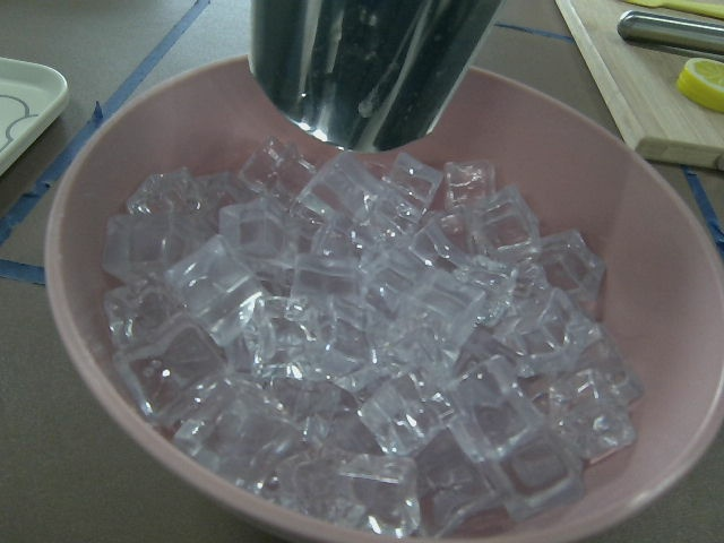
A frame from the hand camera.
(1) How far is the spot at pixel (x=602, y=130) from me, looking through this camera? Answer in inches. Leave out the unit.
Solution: 8.2
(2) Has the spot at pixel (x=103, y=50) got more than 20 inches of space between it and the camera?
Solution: No
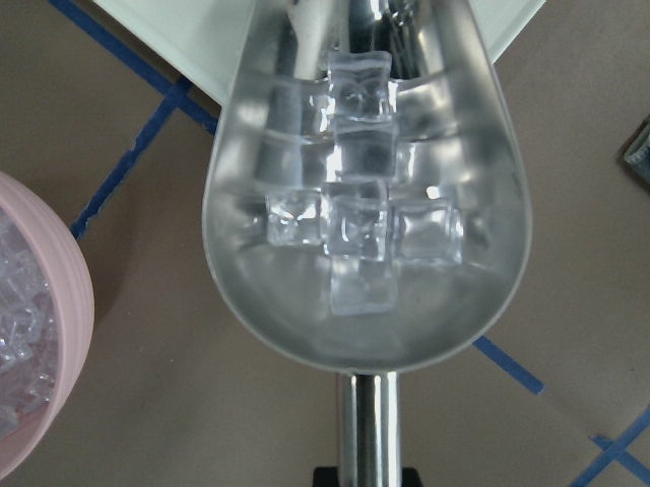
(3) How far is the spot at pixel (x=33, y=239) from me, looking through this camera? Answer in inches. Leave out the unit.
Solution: 8.9
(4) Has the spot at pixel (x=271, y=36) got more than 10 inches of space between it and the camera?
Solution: No
